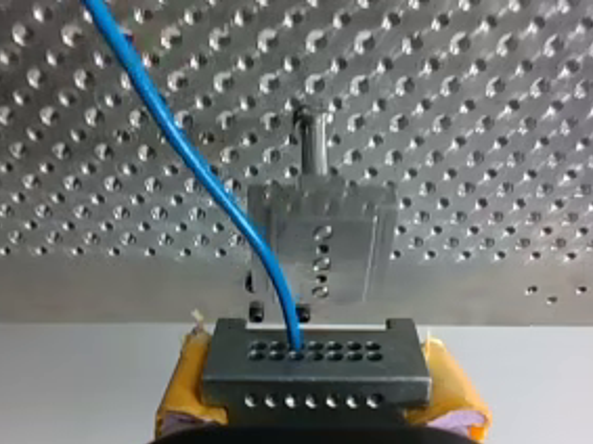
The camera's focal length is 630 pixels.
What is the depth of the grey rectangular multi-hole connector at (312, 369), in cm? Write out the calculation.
Real size ~ 4.1 cm
Opposite edges: (204, 369), (426, 369)
Size in the image = 426 - 204 = 222 px
Distance = focal length * real size / size in the image = 630 * 4.1 / 222 = 11.6 cm
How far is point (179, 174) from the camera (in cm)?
31.9
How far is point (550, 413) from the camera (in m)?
0.66
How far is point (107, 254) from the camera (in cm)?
36.4
